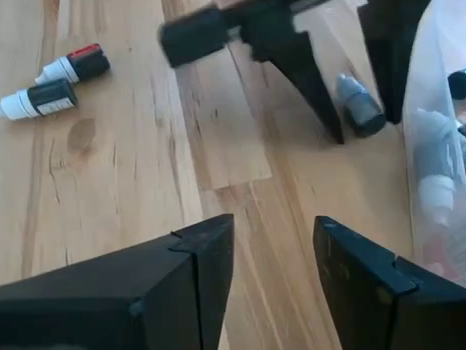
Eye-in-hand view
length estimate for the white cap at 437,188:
0.9 inches.
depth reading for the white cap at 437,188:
6.4 inches.
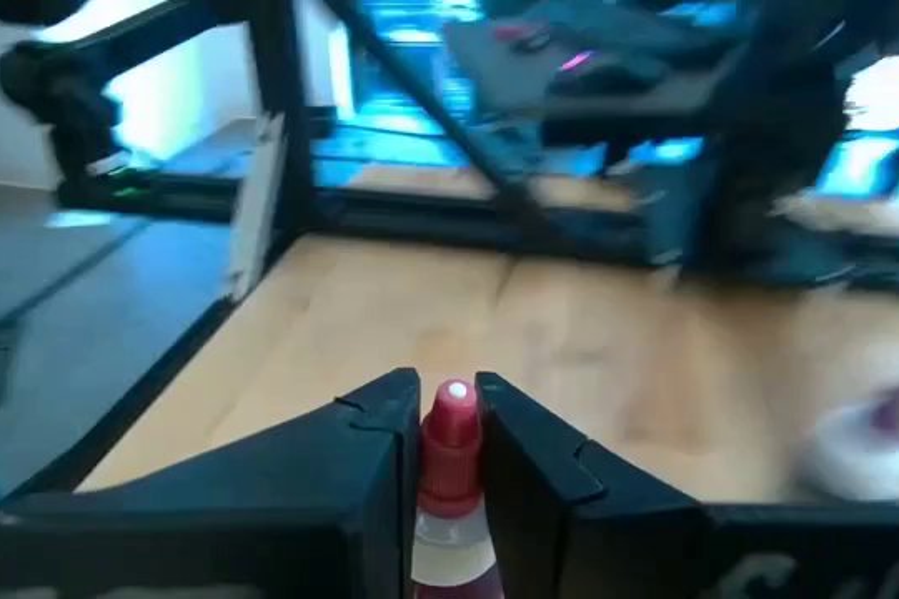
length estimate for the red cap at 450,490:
0.9 inches.
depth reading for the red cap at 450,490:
3.5 inches.
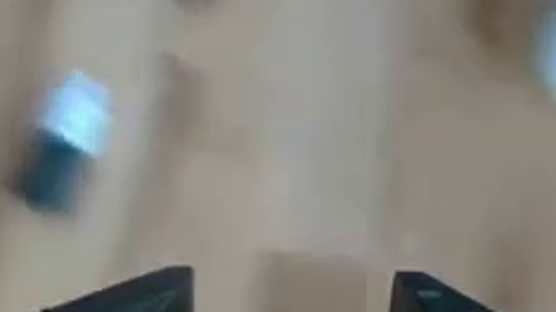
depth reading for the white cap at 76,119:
10.6 inches.
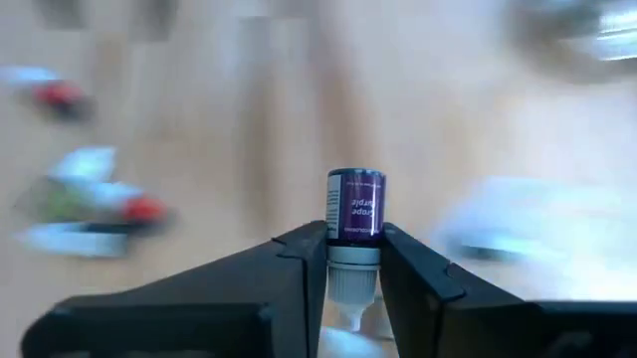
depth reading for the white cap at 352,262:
3.6 inches.
